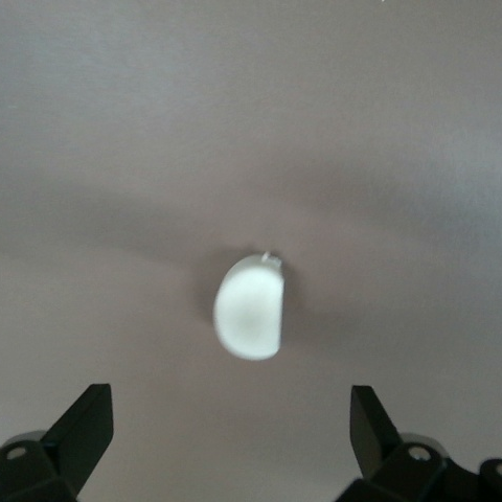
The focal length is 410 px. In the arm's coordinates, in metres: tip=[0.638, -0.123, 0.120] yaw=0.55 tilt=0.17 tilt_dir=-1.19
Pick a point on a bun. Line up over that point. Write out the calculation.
Bun: at (251, 311)
Going straight down, the gripper lands at: (243, 320)
Offset right in the image ≈ 0.006 m
Offset up in the image ≈ 0.006 m
Image right, in the arm's axes = (cos(yaw), sin(yaw)) = (cos(0.55), sin(0.55)) = (0.853, 0.523)
Image up, in the arm's axes = (-sin(yaw), cos(yaw)) = (-0.523, 0.853)
Move = offset right * image right + offset up * image up = 0.006 * (0.853, 0.523) + 0.006 * (-0.523, 0.853) = (0.002, 0.008) m
Target = tip + move = (0.638, -0.123) + (0.002, 0.008) = (0.640, -0.115) m
Length of the move = sqrt(0.002^2 + 0.008^2) = 0.008 m
Lined up to begin with (within 0.02 m)? 0.008 < 0.02, so yes
